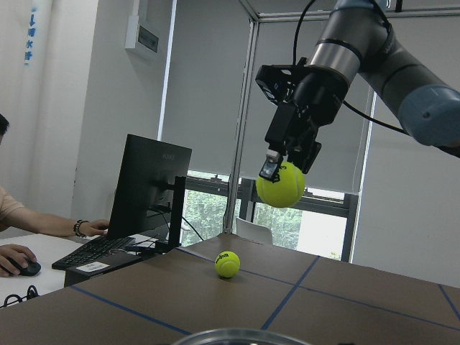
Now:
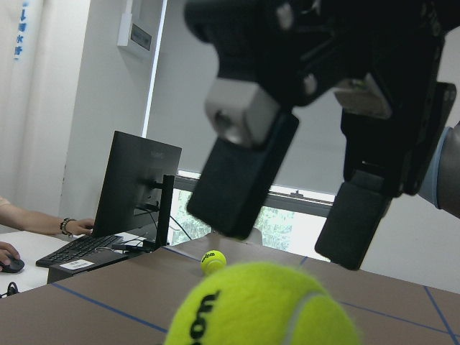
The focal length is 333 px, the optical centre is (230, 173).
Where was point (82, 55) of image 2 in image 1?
[91, 59]
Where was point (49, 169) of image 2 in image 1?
[60, 173]
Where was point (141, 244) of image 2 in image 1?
[153, 245]
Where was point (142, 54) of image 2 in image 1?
[150, 56]
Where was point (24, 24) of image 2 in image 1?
[33, 29]
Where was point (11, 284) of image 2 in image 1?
[31, 288]
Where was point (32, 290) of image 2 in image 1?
[52, 293]
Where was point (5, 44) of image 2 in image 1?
[15, 49]
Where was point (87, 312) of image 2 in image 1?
[106, 314]
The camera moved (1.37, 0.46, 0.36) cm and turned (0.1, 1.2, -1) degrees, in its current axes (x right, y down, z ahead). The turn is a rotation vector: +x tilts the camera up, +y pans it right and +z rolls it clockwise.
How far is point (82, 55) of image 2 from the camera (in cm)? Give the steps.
Same point in image 1: (91, 59)
Lens distortion: small
Without the rotation = (91, 59) rotated by (-0.1, -1.2, 1) degrees = (85, 56)
Shift in x = 85 − 82 = 3 px, too small to triangulate
Estimated depth ≈ 205.2 cm
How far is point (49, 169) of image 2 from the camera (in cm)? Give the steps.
Same point in image 1: (60, 173)
Lens distortion: small
Without the rotation = (60, 173) rotated by (-0.1, -1.2, 1) degrees = (51, 171)
Shift in x = 51 − 49 = 2 px, too small to triangulate
Estimated depth ≈ 206.9 cm
